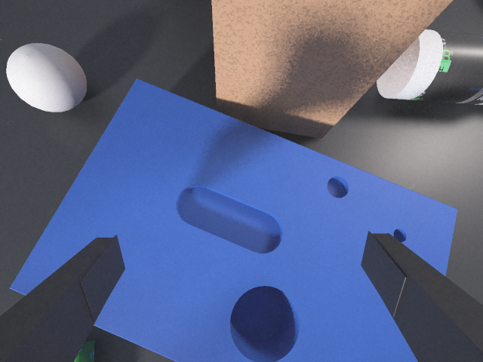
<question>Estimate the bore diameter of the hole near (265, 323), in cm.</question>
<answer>3.3cm</answer>
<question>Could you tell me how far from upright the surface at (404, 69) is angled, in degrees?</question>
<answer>0°</answer>
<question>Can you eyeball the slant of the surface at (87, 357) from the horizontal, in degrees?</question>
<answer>90°</answer>
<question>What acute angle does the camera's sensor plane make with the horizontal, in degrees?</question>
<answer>14°</answer>
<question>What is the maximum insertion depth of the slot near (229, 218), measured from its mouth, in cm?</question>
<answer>0.5cm</answer>
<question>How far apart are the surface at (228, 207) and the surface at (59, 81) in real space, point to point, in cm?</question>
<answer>12.3cm</answer>
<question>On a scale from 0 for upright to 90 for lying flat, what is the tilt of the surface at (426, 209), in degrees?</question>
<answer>90°</answer>
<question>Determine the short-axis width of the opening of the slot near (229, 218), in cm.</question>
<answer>2.1cm</answer>
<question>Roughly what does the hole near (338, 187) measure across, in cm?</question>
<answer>1.2cm</answer>
